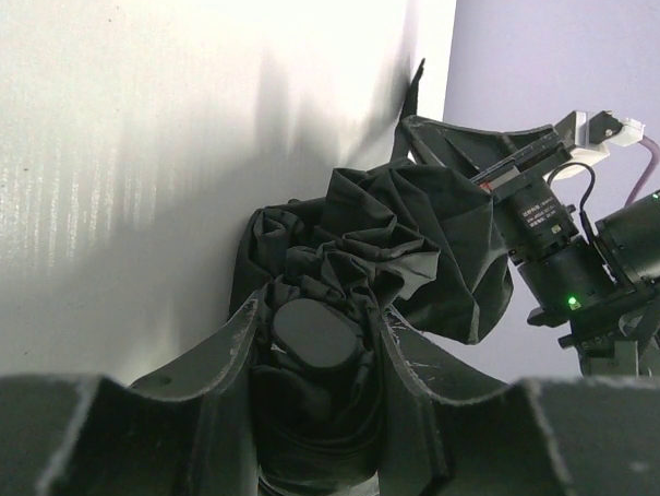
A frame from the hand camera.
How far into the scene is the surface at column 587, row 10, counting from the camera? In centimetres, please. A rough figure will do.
64 centimetres
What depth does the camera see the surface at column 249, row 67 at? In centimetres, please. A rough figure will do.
15 centimetres
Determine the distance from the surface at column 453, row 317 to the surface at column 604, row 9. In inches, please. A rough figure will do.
27 inches
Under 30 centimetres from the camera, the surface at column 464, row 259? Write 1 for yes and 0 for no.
1
